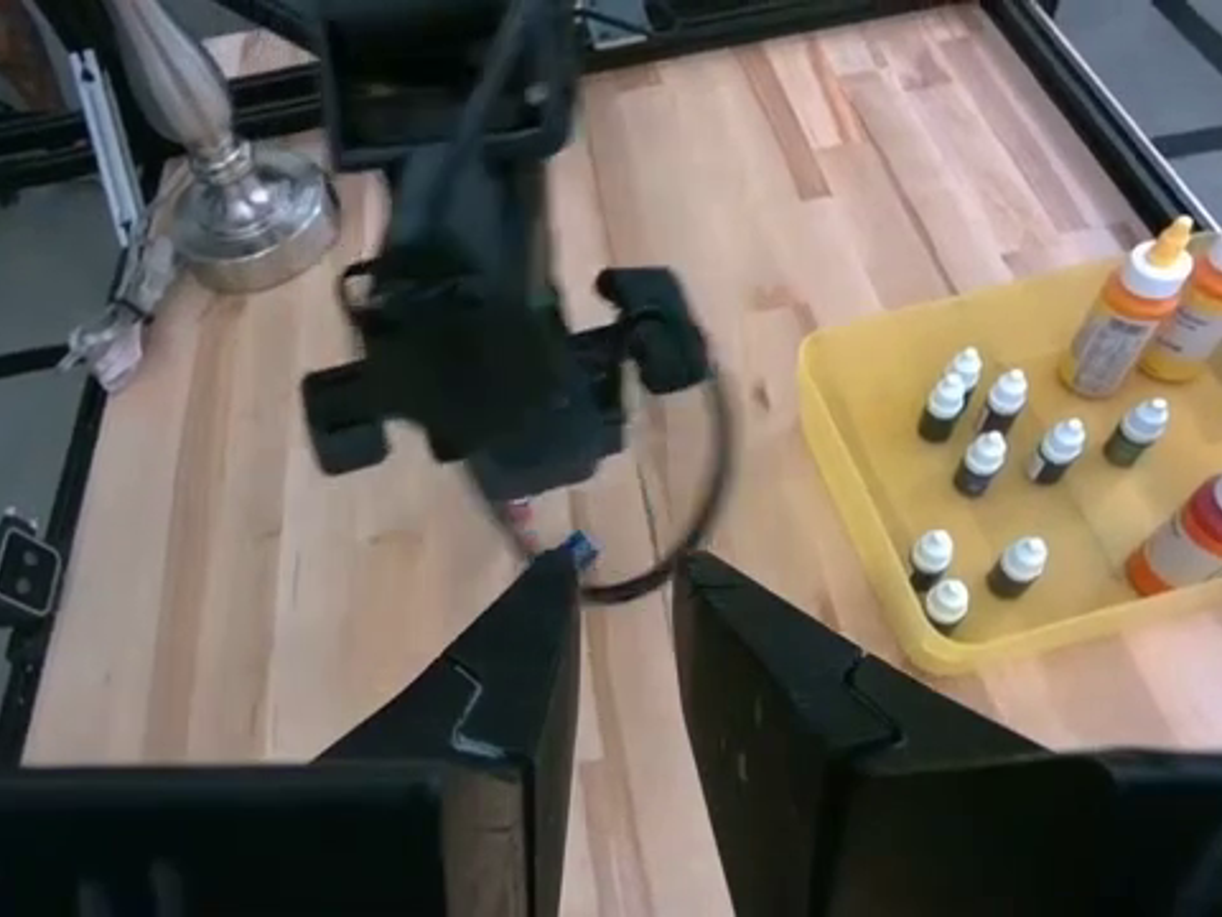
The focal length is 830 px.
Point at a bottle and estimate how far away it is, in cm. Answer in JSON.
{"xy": [1139, 294], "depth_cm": 41.3}
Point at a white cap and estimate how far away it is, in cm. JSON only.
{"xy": [948, 597], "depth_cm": 39.2}
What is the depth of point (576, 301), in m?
0.578
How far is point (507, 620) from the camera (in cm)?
8.4
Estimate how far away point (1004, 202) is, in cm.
57.3
